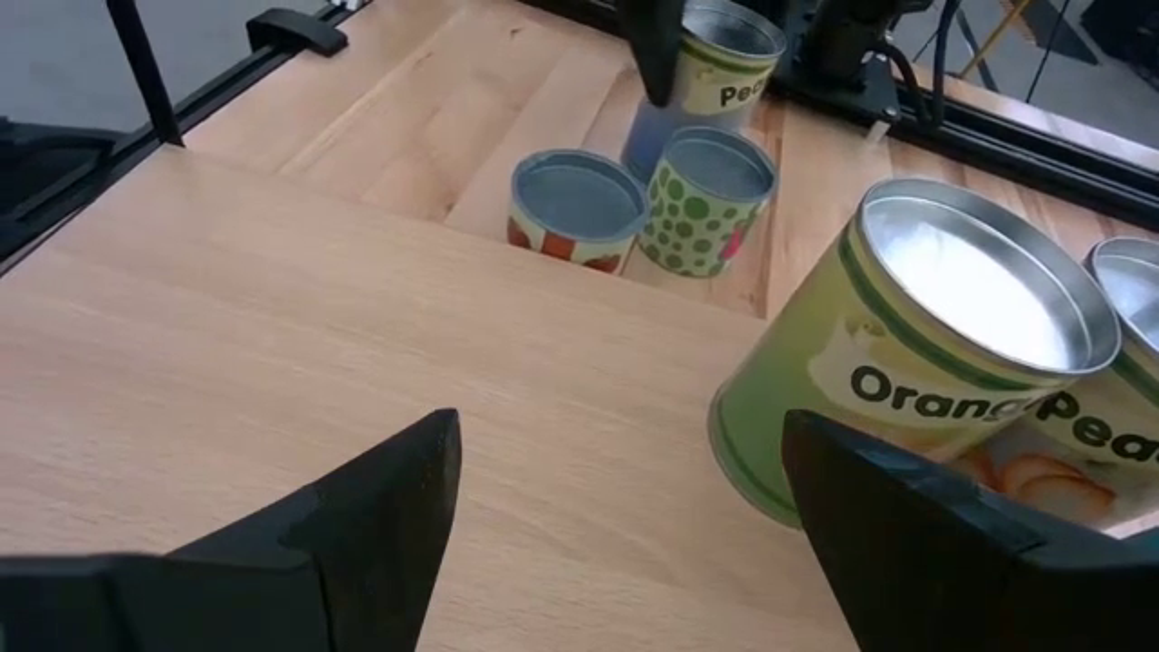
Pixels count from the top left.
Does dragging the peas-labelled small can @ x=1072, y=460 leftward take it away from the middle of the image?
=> no
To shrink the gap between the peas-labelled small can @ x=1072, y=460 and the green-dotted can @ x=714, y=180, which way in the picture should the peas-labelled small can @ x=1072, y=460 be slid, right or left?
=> left
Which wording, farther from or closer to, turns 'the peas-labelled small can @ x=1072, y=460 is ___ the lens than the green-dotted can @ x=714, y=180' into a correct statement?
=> closer to
